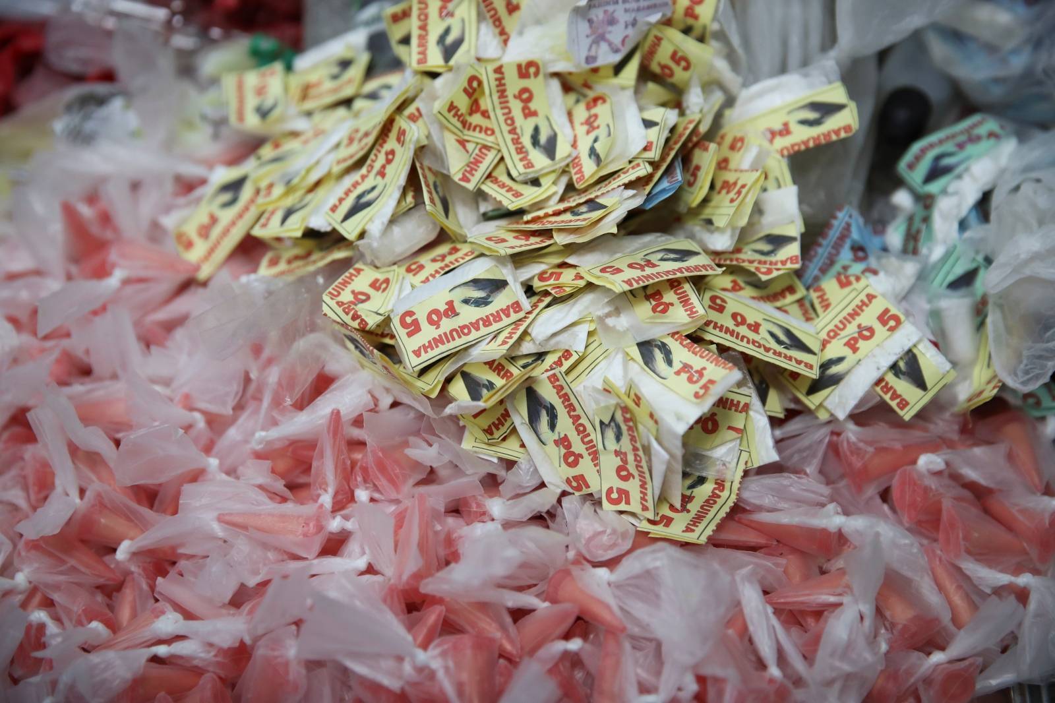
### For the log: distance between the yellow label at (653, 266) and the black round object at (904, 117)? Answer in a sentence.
The actual distance between the yellow label at (653, 266) and the black round object at (904, 117) is close to 13.3 centimetres.

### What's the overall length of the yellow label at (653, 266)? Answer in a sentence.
Measured along its longest side, the yellow label at (653, 266) is about 3.6 centimetres.

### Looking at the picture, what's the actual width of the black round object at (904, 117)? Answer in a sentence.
To fit around the black round object at (904, 117), the fingers should spread 2.3 centimetres.

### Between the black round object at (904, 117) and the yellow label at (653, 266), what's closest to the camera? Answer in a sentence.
Comparing the black round object at (904, 117) and the yellow label at (653, 266), the smaller distance from the camera belongs to the yellow label.

